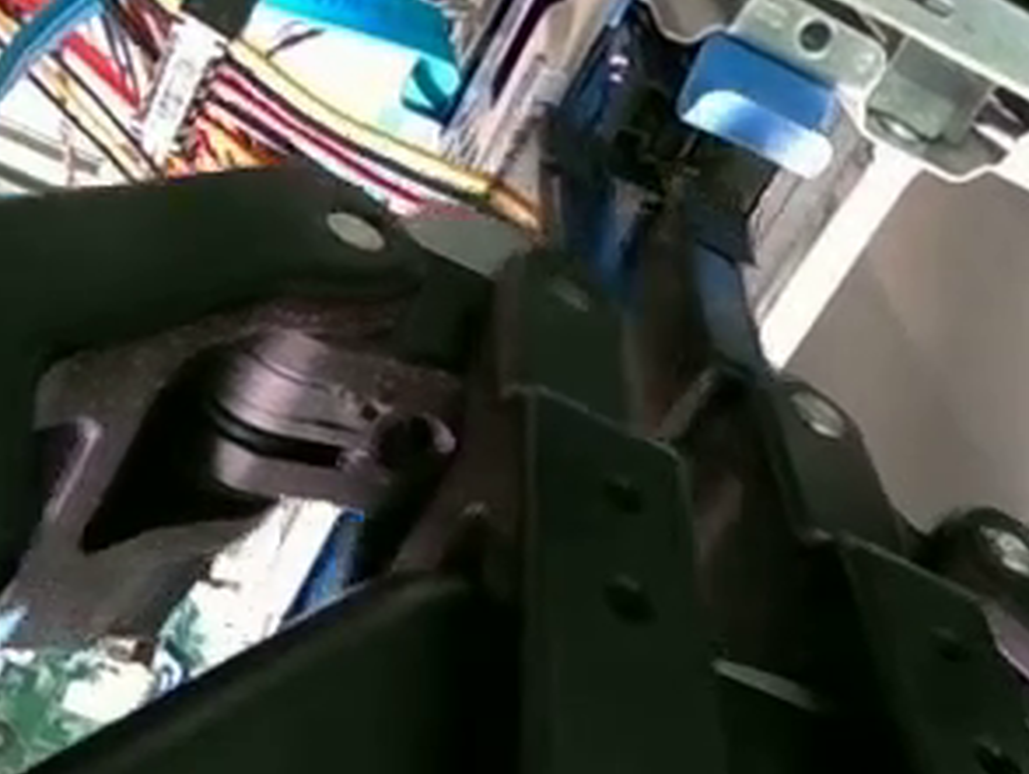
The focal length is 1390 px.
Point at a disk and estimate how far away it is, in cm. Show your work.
Pixel: (757, 117)
Endpoints: (689, 70), (832, 135)
Size in the image = sqrt((832 - 689)^2 + (135 - 70)^2) = 157 px
Actual size: about 1.7 cm
Distance from the camera = focal length * actual size / size in the image = 1390 * 1.7 / 157 = 15.1 cm
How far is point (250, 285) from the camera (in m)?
0.098
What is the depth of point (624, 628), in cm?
8.0
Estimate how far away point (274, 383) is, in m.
0.106
